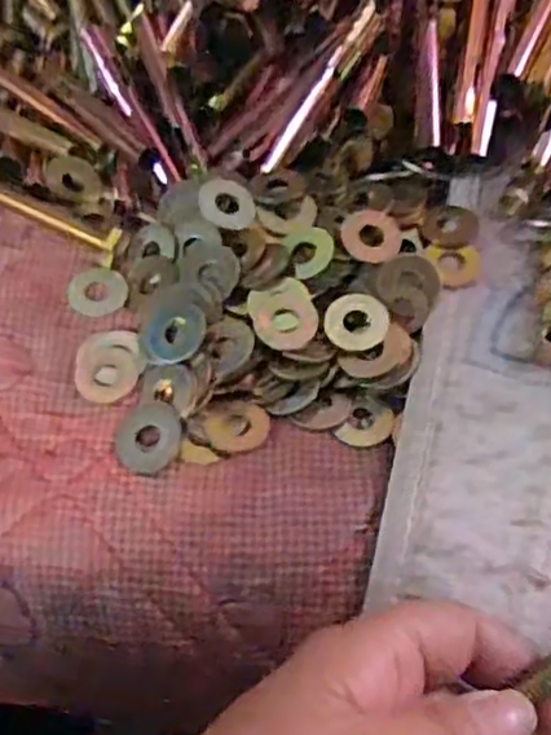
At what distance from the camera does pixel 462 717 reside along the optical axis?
0.19 meters

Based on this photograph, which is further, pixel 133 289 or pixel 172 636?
pixel 133 289

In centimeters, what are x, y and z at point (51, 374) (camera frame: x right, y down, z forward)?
(-8.8, 0.3, 30.0)

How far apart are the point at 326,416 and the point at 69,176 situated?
160 millimetres

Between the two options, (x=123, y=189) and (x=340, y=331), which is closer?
(x=340, y=331)

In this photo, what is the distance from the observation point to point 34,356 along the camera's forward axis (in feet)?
0.99

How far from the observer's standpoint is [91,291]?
0.32 metres

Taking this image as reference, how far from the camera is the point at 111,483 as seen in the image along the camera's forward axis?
10.84 inches

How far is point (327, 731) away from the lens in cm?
16.6

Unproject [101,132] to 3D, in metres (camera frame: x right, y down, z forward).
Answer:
(-0.077, -0.103, 0.351)

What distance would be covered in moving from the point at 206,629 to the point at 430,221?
18.9cm

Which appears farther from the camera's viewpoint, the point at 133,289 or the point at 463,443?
the point at 133,289

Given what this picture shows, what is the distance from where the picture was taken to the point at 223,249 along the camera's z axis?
31.6 cm

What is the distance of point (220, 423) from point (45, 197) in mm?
140

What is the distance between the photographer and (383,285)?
308 mm

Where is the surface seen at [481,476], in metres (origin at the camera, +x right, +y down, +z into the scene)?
(0.073, 0.039, 0.270)

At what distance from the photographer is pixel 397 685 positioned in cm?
19.1

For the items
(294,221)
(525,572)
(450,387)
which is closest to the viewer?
(525,572)

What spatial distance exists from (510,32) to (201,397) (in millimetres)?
213

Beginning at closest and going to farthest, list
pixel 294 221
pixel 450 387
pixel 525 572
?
pixel 525 572
pixel 450 387
pixel 294 221

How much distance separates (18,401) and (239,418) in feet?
0.28

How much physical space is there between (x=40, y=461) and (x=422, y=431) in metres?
0.14

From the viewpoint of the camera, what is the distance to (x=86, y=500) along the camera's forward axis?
0.892 feet
